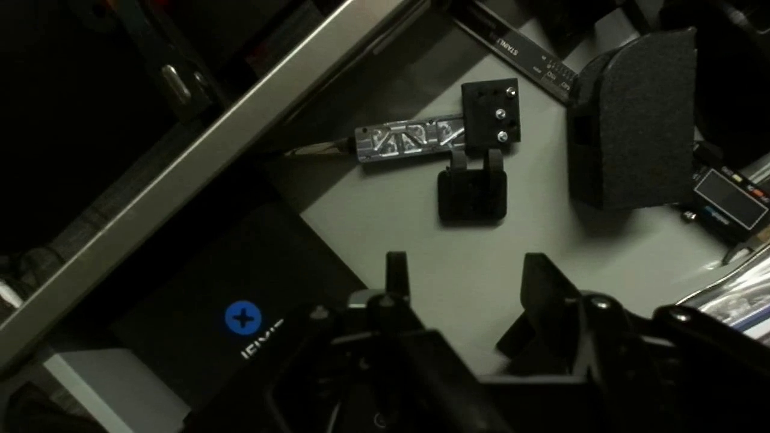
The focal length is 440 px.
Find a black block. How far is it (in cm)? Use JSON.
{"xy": [632, 112], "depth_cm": 21.9}
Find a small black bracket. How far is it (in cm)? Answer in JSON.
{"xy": [471, 188], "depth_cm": 26.0}
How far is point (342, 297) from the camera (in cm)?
25.4
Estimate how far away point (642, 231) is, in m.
0.26
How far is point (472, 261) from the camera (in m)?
0.28
